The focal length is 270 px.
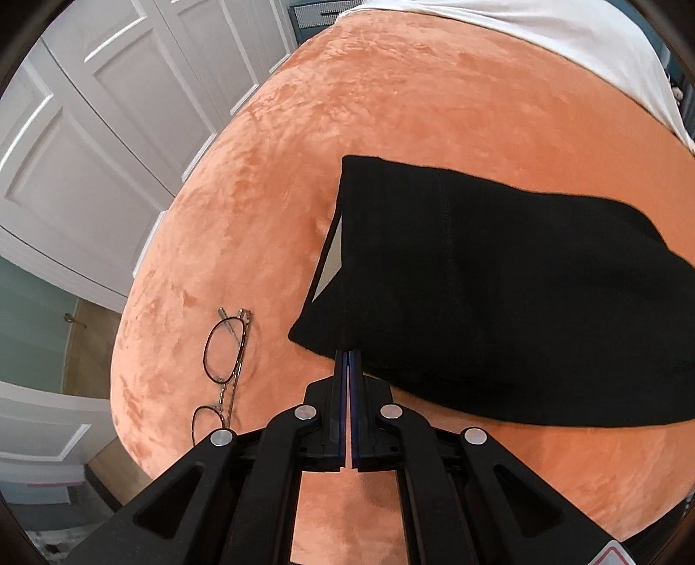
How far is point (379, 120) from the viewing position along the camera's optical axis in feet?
0.896

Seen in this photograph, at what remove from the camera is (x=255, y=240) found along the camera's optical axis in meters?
0.223

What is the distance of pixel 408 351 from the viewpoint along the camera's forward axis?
15.9cm

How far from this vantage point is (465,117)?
267 millimetres

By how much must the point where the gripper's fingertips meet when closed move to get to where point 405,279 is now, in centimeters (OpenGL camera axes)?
(3.6, 4.2, -4.3)

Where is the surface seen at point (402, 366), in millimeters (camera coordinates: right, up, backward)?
(32, -47, -159)

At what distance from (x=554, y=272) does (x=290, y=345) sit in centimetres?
21.3

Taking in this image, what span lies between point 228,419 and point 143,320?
5.46 inches

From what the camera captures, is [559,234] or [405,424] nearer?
[405,424]

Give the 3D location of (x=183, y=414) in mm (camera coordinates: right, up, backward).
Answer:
(-141, -105, -175)

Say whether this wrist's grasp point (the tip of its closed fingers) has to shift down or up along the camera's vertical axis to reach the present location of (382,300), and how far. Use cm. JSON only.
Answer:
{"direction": "up", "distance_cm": 2.8}

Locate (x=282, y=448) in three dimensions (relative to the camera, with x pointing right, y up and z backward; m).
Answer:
(-0.018, -0.042, -0.061)

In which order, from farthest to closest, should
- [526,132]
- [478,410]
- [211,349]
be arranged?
[526,132] > [211,349] > [478,410]

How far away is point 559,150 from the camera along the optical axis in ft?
0.786

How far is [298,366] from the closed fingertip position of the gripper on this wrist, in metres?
0.067

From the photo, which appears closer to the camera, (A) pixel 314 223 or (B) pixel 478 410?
(B) pixel 478 410

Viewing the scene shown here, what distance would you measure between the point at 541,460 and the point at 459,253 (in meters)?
0.181

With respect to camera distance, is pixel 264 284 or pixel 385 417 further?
pixel 264 284

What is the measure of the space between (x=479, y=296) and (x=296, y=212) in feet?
0.545

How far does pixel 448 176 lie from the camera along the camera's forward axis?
0.659 ft

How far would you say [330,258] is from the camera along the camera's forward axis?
0.198m

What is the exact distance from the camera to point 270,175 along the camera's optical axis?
9.85 inches

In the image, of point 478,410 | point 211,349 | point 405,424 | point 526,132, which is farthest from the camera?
point 526,132

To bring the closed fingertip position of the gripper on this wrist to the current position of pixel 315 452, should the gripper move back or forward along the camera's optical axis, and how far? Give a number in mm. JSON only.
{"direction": "back", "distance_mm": 64}

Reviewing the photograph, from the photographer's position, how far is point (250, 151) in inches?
10.63

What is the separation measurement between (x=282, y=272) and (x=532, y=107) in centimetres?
44.1
